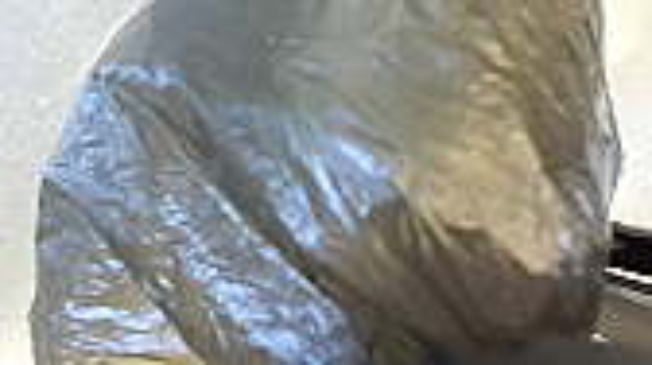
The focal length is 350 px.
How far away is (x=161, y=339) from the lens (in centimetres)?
13.9

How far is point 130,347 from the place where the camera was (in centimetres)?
14.3
